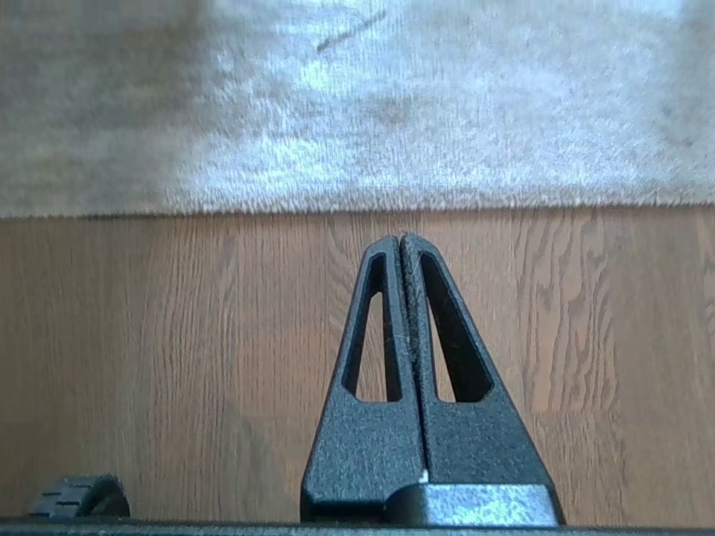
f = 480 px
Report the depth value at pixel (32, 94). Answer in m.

0.678 meters

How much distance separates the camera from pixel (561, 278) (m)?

0.631 meters

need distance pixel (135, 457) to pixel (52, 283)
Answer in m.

0.259 meters

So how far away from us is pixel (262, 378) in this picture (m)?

0.622 meters

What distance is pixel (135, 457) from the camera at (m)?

0.611 meters

